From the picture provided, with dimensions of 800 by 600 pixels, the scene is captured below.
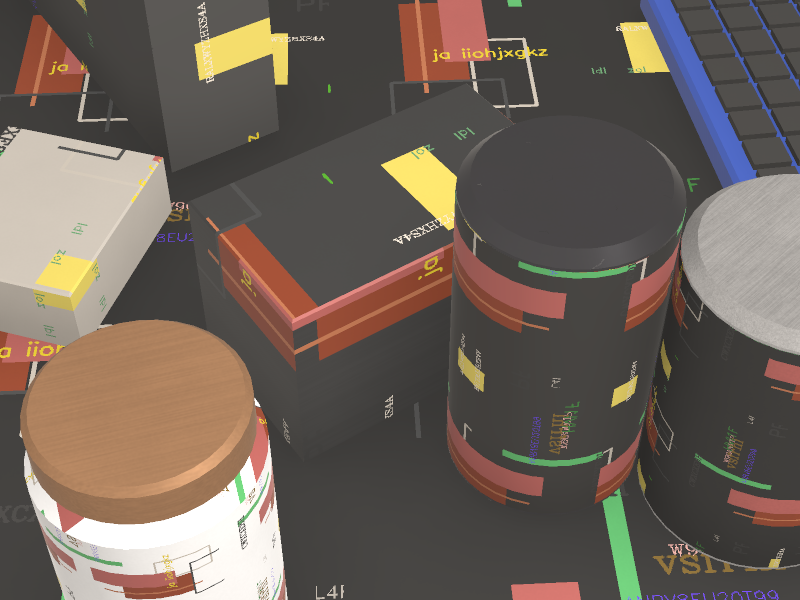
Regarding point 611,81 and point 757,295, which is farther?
point 611,81

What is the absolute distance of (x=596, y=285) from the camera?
0.369 m

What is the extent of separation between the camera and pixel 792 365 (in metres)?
0.364

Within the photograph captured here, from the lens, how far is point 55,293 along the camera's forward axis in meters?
0.483

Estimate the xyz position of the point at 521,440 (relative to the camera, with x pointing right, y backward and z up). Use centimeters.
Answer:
(3.8, -42.1, -4.4)

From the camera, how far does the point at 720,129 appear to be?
571 millimetres

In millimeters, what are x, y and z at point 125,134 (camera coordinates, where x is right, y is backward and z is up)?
(-121, -592, 73)

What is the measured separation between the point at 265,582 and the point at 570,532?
0.114 meters

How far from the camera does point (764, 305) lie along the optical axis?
0.366 meters

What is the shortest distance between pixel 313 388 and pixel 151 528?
0.369 feet

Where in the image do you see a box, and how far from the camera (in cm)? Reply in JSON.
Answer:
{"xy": [71, 230], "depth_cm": 50.5}

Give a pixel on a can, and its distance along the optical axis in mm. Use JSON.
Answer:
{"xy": [557, 308], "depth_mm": 376}

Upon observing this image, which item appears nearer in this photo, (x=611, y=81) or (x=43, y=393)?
(x=43, y=393)

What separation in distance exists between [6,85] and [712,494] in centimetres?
37.7

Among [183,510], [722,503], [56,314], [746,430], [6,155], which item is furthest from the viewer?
[6,155]

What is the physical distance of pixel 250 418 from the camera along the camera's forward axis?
34.5cm

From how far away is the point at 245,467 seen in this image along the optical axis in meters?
0.352

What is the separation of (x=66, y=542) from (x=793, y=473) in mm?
207

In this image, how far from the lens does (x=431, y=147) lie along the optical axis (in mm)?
473
